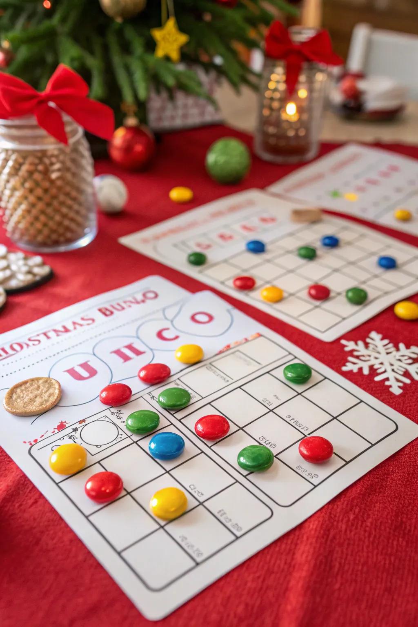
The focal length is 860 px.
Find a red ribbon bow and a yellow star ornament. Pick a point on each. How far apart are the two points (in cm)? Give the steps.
Red ribbon bow: at (298, 51), depth: about 78.1 cm
Yellow star ornament: at (169, 40), depth: about 76.5 cm
Gap in the image plane: about 11.6 cm
Depth gap = 78.1 - 76.5 = 1.6 cm
Distance = sqrt(gap in the image plane^2 + depth gap^2) = sqrt(11.6^2 + 1.6^2) = 11.7 cm
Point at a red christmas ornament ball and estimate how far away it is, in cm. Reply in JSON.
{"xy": [132, 147], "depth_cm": 79.5}
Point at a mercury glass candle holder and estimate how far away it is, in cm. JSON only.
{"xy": [292, 111], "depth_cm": 81.5}
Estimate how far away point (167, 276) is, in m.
0.665
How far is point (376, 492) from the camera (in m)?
0.514
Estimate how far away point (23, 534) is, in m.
0.495
